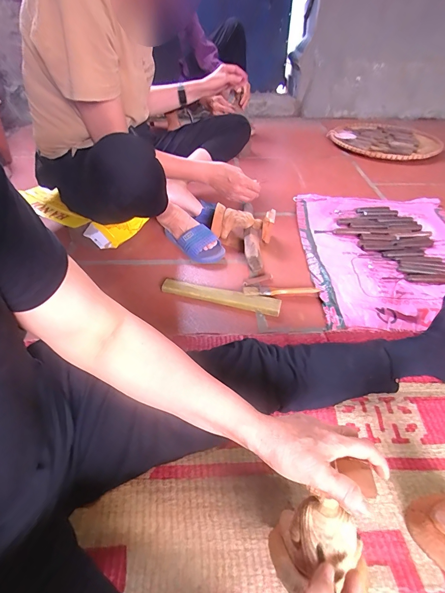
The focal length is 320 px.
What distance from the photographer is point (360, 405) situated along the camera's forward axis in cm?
55.9

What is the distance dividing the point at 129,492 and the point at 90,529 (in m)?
0.06

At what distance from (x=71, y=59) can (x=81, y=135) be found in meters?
0.17

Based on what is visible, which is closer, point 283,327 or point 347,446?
point 347,446

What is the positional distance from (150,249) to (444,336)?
72.4 centimetres

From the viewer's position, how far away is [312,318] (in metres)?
0.72

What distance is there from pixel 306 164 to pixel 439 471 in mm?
1221

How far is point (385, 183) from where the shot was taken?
4.142 feet

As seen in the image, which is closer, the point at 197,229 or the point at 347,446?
the point at 347,446

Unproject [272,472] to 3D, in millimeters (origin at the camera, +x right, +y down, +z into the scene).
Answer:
(78, 275, 499)

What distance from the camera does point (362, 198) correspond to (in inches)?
43.67

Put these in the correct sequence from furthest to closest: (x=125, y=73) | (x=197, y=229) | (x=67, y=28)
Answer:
(x=197, y=229)
(x=125, y=73)
(x=67, y=28)

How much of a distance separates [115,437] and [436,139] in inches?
68.47

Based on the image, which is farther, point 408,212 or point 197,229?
point 408,212

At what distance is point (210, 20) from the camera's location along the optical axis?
132.3 cm

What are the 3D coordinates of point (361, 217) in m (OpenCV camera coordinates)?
(0.439, -0.250, 1.012)

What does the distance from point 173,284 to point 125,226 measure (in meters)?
0.25

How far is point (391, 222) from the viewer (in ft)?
3.25

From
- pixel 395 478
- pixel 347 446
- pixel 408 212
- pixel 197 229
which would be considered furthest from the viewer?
pixel 408 212

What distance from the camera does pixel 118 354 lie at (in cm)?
35.0

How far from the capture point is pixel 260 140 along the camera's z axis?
5.080 ft

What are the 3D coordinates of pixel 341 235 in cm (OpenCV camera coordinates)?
(35.1, -18.1, 94.7)

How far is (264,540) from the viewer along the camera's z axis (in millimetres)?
429
